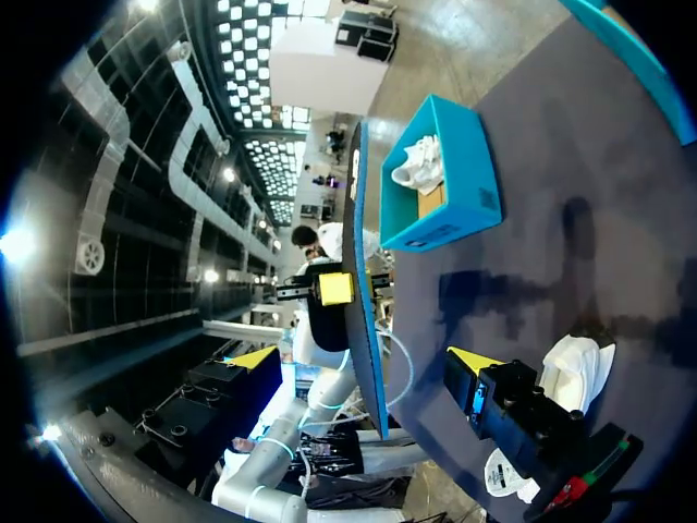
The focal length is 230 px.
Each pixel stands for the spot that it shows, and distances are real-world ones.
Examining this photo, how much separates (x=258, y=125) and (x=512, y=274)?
7993 mm

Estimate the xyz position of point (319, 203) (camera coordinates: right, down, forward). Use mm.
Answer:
(-1444, -2109, 7186)

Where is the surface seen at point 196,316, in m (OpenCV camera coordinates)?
(-4.840, 1.405, 5.245)

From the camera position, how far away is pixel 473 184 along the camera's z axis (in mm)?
376

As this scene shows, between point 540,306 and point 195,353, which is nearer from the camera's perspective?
point 540,306

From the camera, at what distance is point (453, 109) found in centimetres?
40.4

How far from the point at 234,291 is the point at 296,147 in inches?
206.35

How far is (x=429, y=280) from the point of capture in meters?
0.667

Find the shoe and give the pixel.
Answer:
(572,372)

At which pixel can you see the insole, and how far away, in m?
(365, 316), 0.137 m

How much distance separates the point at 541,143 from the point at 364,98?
19.074ft

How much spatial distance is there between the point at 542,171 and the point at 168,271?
253.48 inches

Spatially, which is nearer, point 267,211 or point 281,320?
point 281,320

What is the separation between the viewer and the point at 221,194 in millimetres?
5926

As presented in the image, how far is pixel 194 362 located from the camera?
4.718 metres

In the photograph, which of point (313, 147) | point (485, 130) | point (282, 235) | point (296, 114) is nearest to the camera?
point (485, 130)

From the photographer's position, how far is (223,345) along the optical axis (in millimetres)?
5896

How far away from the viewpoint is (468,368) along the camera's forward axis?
0.082m

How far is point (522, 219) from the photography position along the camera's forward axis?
340 mm
